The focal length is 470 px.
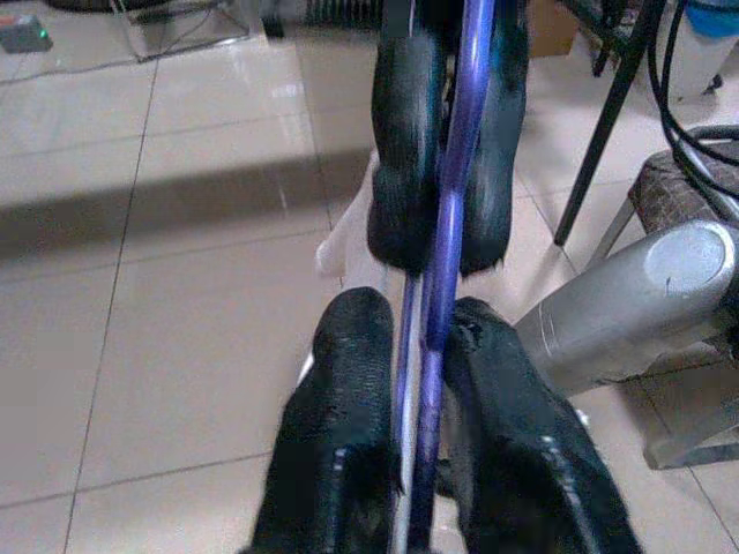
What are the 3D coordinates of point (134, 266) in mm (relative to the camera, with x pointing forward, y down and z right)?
(1104, -25, -563)

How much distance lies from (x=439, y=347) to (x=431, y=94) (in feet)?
0.166

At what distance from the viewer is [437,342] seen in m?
0.080

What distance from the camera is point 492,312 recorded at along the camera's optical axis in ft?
0.293

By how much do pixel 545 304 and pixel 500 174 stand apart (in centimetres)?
36.6

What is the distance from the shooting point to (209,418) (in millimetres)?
895

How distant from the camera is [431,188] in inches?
3.50

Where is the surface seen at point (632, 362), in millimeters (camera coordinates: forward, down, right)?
(375, 69, 207)

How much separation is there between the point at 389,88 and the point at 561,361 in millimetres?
363

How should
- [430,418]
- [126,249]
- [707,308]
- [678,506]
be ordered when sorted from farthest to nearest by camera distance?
[126,249], [678,506], [707,308], [430,418]

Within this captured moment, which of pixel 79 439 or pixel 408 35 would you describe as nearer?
pixel 408 35

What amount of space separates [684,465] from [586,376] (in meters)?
0.619

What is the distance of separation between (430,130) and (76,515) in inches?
38.92

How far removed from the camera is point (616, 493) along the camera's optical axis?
0.060 metres

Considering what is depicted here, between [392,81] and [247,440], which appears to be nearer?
[392,81]

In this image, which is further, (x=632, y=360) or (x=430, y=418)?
(x=632, y=360)

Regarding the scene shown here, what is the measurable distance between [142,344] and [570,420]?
105.9cm

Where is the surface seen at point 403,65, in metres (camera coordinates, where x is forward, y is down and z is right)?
(0.096, -0.043, 0.006)

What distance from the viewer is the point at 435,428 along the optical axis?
7.9 centimetres

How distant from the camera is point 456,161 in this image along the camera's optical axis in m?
0.081

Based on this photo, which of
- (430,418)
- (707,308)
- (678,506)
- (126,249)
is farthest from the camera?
(126,249)

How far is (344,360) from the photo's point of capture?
7.2 centimetres

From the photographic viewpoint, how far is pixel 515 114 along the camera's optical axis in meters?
0.096
